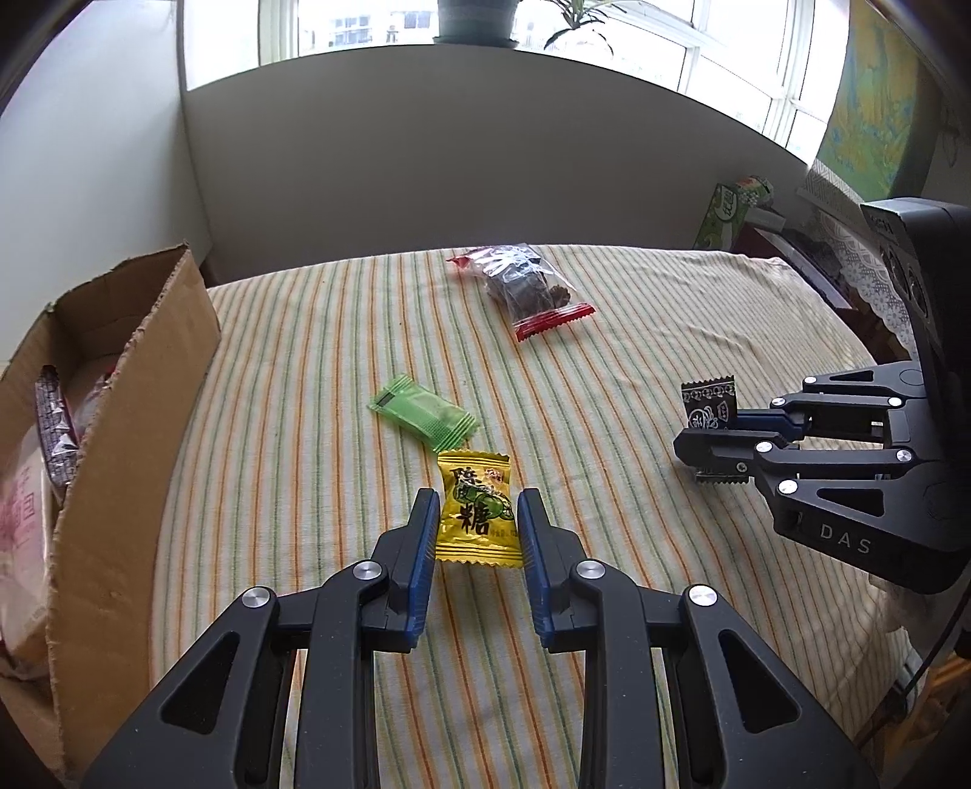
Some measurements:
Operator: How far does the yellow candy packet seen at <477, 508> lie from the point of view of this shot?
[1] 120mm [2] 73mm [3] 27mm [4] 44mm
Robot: [1] 120mm
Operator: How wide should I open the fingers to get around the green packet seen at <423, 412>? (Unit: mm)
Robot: 21mm.
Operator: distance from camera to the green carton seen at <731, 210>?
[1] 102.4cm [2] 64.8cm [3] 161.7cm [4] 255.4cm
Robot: [2] 64.8cm
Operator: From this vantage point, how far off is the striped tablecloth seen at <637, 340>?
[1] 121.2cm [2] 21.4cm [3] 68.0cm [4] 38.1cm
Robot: [2] 21.4cm
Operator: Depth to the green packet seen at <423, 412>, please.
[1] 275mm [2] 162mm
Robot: [2] 162mm
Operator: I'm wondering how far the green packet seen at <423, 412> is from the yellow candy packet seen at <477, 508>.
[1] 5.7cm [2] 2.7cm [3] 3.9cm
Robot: [1] 5.7cm
